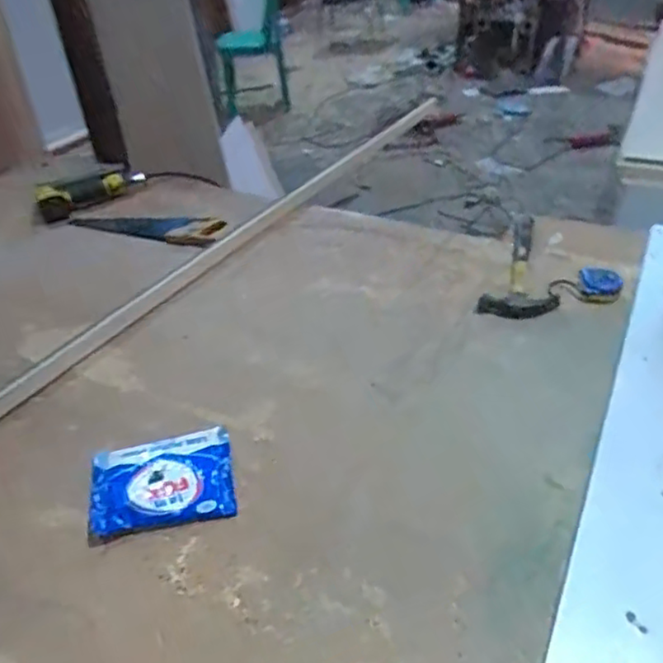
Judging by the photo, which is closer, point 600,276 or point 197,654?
point 197,654

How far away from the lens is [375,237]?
1.356 m

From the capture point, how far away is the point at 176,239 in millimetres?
1392

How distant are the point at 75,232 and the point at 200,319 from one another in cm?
52.8

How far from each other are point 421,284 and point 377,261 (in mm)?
122

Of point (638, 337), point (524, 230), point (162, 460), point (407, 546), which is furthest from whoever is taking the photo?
point (524, 230)

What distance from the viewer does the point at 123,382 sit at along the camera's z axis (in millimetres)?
1038

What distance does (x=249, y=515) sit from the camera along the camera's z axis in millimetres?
823

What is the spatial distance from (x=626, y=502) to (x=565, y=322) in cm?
35.6

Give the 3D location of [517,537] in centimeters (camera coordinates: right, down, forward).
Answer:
(21.5, 23.8, 75.4)

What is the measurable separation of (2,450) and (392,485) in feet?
1.814

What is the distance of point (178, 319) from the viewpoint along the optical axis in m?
1.141

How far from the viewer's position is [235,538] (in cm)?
79.8

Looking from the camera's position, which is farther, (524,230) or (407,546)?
(524,230)

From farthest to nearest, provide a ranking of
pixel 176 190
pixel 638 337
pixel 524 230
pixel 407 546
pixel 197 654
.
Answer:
pixel 176 190 → pixel 524 230 → pixel 638 337 → pixel 407 546 → pixel 197 654

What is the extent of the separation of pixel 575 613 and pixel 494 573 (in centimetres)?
9.0

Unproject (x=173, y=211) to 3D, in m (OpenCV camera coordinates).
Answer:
(-0.361, -0.274, 1.488)

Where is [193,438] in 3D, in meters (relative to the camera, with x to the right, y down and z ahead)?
(-0.193, 0.149, 0.911)

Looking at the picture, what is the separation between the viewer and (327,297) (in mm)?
1231

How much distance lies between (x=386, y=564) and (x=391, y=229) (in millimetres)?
771

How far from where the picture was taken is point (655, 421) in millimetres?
861

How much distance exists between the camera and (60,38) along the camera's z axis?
87.52 inches

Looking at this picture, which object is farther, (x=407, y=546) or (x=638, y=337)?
(x=638, y=337)
